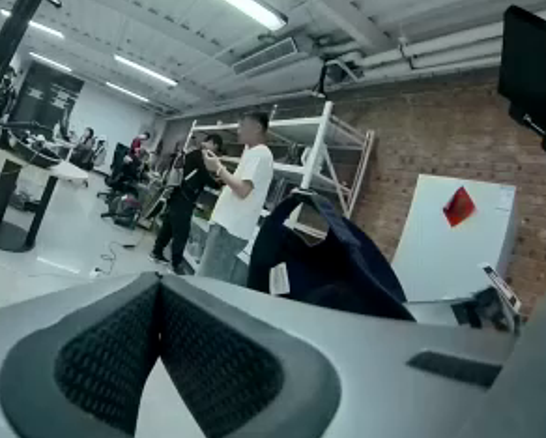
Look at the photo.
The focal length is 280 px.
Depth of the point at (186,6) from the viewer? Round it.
That's 241 centimetres.
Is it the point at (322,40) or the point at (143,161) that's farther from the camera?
That would be the point at (143,161).
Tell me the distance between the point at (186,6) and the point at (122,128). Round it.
Somewhere around 263 centimetres.
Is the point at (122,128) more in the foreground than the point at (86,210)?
nope
